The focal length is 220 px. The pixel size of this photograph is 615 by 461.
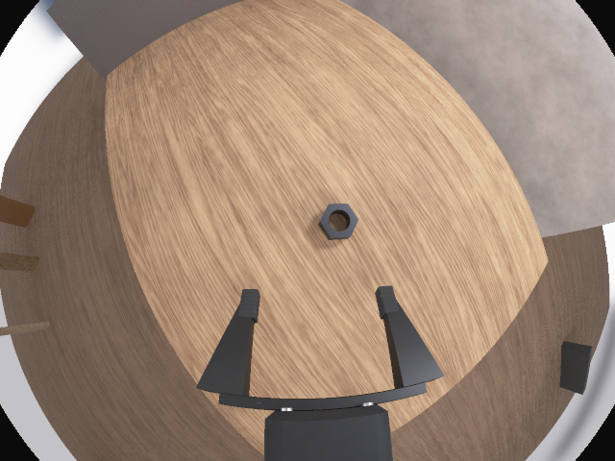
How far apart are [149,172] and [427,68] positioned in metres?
0.55

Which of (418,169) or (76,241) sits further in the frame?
(76,241)

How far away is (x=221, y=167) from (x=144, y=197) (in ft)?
0.43

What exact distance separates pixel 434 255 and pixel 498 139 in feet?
1.40

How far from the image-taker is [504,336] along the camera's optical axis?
3.134 feet

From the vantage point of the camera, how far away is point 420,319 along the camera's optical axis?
24.7cm

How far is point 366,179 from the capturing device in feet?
0.89

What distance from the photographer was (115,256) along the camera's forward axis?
0.96 meters

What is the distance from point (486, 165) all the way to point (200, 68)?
554 mm

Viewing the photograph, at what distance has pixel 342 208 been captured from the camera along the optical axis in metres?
0.24

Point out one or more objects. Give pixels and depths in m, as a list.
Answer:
- nut (345,214): 0.252 m

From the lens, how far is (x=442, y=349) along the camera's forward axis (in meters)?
0.24

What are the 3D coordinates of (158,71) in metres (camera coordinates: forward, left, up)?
(0.301, 0.316, 0.336)

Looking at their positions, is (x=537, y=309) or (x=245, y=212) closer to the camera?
(x=245, y=212)

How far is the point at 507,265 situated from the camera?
26.2cm

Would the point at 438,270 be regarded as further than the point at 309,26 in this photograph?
No

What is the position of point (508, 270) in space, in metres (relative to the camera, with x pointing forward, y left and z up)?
(0.261, -0.345, -0.068)

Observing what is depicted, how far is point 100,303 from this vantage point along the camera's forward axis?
90.8 cm
